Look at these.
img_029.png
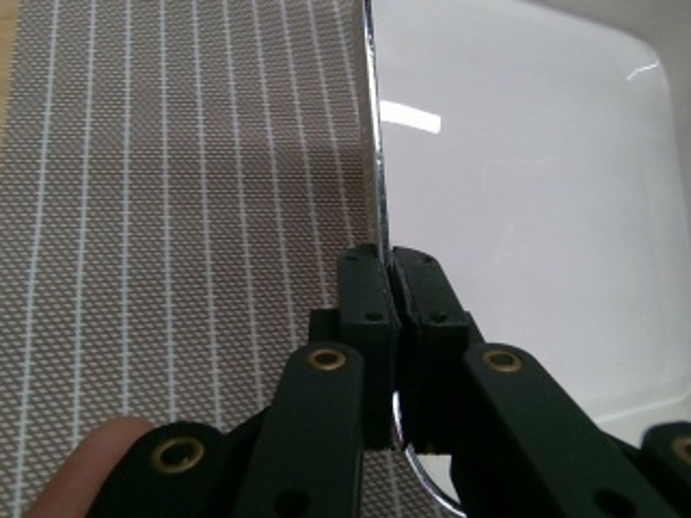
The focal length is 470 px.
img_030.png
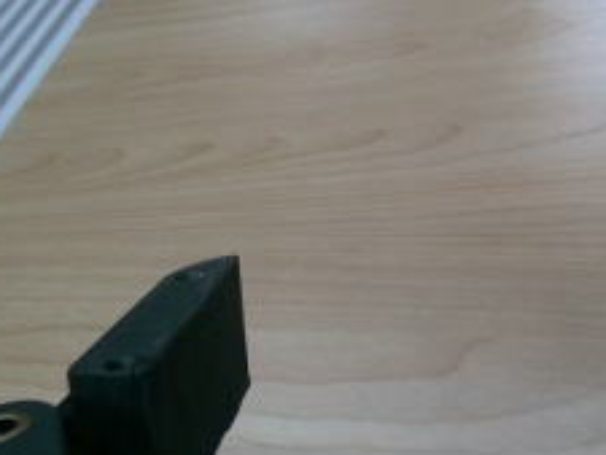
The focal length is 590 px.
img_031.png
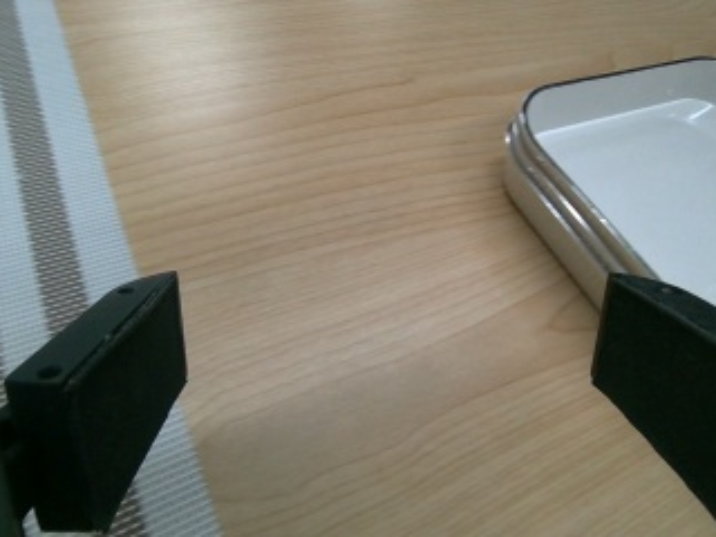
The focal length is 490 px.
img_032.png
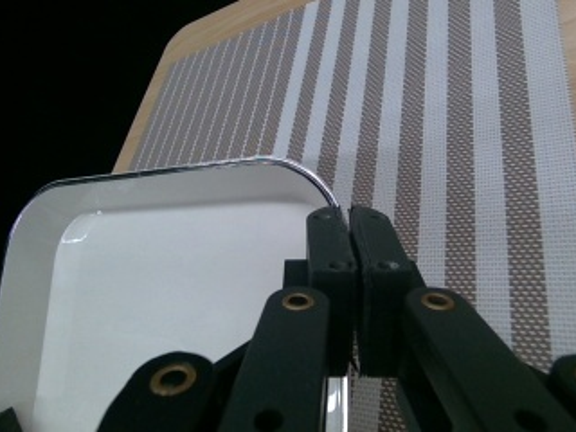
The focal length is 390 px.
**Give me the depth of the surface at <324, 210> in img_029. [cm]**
17.4cm

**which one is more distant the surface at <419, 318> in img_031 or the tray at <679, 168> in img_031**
the tray at <679, 168> in img_031

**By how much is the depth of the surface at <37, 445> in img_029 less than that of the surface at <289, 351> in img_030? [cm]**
7.7cm

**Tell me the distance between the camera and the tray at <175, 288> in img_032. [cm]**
14.8cm

